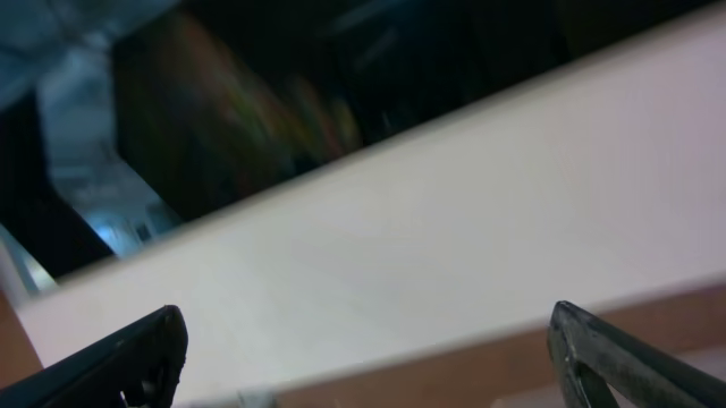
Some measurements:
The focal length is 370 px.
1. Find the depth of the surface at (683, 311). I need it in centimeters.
50.2 cm.
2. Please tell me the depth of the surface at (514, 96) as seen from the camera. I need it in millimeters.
585 mm.
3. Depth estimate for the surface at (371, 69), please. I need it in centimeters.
64.7 cm.
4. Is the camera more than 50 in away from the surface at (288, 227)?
No.
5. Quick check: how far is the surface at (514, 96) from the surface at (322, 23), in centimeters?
35.3 cm.
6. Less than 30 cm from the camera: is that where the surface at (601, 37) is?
No.
